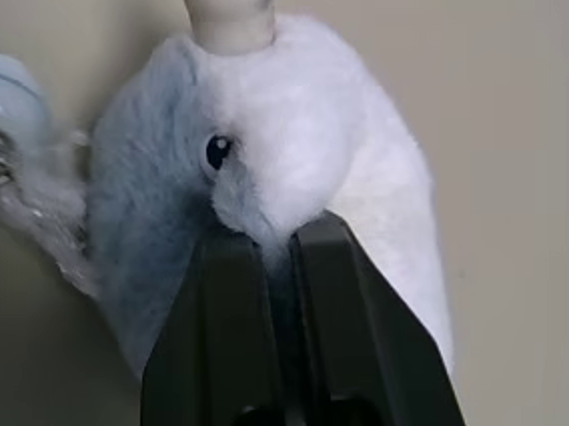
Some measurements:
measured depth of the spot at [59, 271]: 0.15 meters.
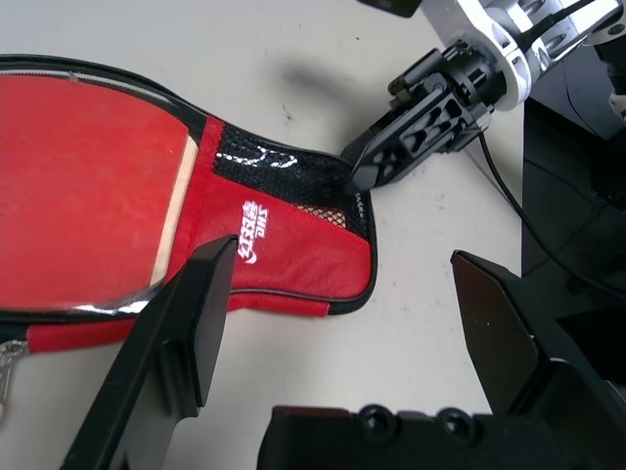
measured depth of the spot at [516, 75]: 0.24 meters.
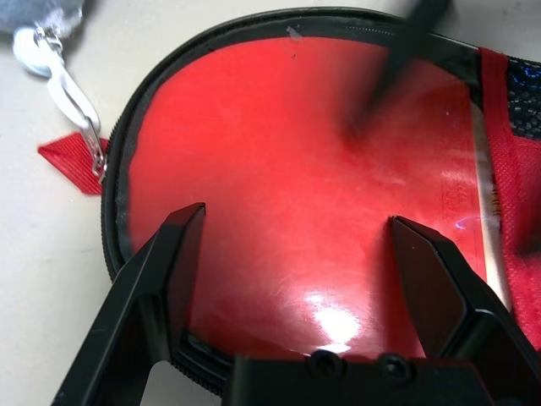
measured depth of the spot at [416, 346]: 0.12 meters.
